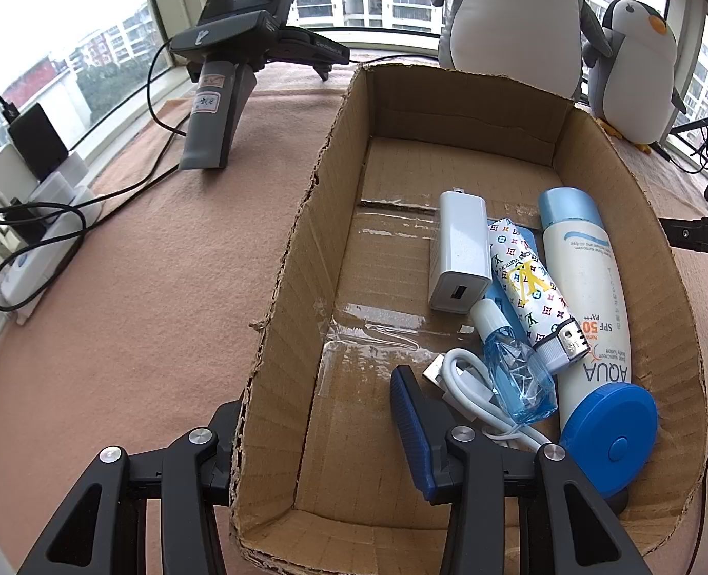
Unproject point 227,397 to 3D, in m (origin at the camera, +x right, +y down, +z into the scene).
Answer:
(-0.058, 0.051, 0.131)

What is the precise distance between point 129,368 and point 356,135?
185 mm

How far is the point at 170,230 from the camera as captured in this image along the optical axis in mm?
186

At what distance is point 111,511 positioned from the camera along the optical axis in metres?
0.039

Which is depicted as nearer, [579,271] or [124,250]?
[579,271]

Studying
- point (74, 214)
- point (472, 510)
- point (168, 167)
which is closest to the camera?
point (472, 510)

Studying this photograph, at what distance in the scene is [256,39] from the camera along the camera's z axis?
17.4cm

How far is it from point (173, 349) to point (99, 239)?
13.5 cm

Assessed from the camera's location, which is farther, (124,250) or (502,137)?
(502,137)

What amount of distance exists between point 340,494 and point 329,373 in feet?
0.169

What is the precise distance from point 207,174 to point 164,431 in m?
0.186

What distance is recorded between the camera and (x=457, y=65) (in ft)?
0.886

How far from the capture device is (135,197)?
8.21 inches

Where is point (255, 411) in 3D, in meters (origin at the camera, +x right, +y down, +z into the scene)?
(-0.024, 0.031, 0.071)

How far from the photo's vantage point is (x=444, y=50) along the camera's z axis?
27.2 centimetres

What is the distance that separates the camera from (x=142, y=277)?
0.166 m

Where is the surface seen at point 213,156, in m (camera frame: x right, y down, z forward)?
(-0.099, -0.094, 0.196)

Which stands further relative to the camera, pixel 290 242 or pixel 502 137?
pixel 502 137

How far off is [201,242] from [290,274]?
0.382 ft

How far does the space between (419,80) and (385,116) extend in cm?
3.9

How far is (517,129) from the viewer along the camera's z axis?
192 mm

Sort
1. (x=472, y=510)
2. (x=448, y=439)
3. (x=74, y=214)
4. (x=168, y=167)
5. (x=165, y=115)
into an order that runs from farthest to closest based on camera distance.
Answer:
(x=165, y=115), (x=168, y=167), (x=74, y=214), (x=448, y=439), (x=472, y=510)

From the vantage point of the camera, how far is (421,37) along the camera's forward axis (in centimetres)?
34.4
